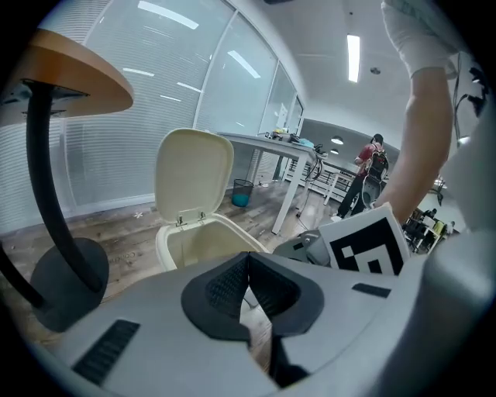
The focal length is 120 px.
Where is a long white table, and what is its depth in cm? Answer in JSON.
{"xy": [267, 143], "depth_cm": 89.3}
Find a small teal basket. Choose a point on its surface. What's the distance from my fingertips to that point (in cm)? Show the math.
Where the fingertips would meet: at (256, 252), depth ~ 11.0 cm
Small teal basket: at (242, 193), depth ~ 125.7 cm
Forward = object depth - fingertip depth = 125.7 - 11.0 = 114.7 cm
Right of the fingertips ~ -7.2 cm
Down from the fingertips ~ -10.4 cm
Straight-line distance = sqrt(forward**2 + right**2 + down**2) = sqrt(114.7**2 + (-7.2)**2 + (-10.4)**2) = 115.4 cm
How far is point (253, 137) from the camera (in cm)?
93.3
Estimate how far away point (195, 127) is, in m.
0.984
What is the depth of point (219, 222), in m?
0.344
